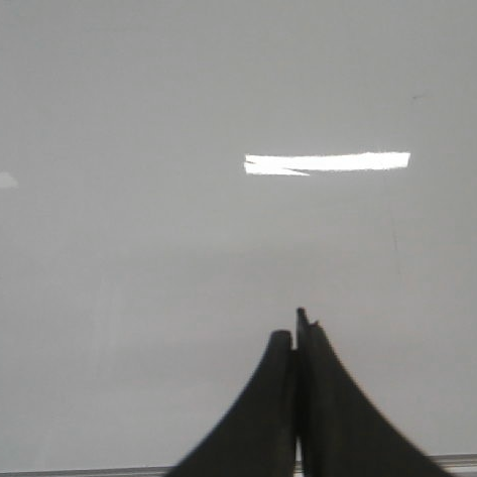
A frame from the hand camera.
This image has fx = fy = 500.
- From the tips of the fingers, how far forward along the approach axis is the board at column 123, row 253? Answer in inches. Return JSON.
- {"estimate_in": 8.5}
- How far must the arm move sideways so the gripper is aligned with the board at column 123, row 253? Answer in inches. Return JSON. Use signs: + is right.
- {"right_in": -4.7}
